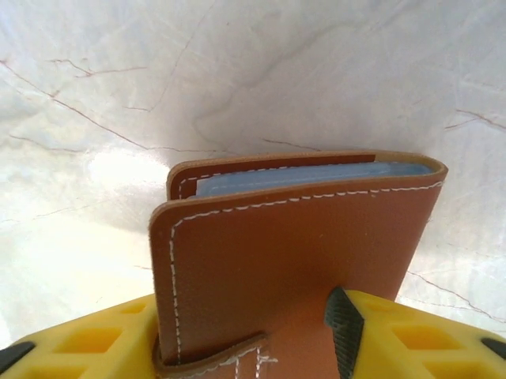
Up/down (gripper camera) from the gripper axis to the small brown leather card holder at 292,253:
up
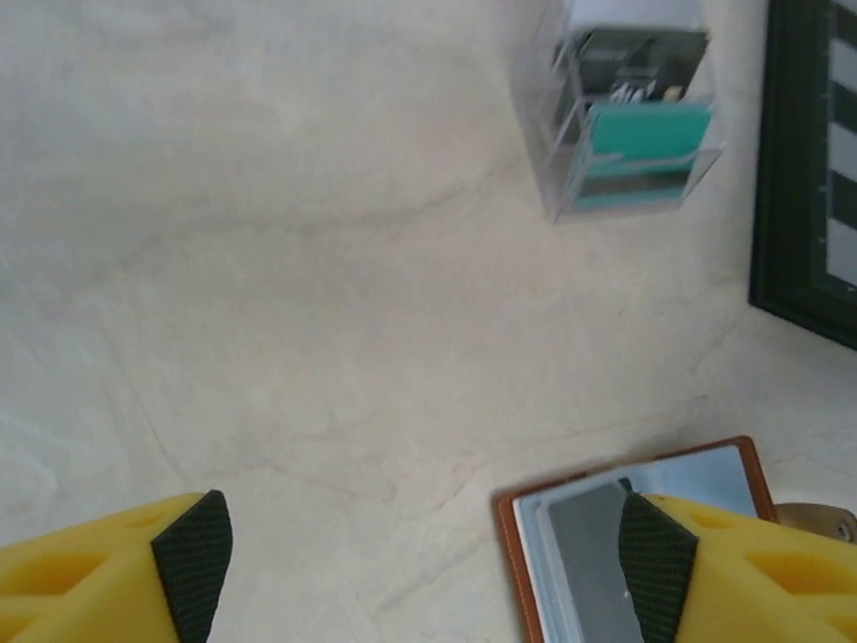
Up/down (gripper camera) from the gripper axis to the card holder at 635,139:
up
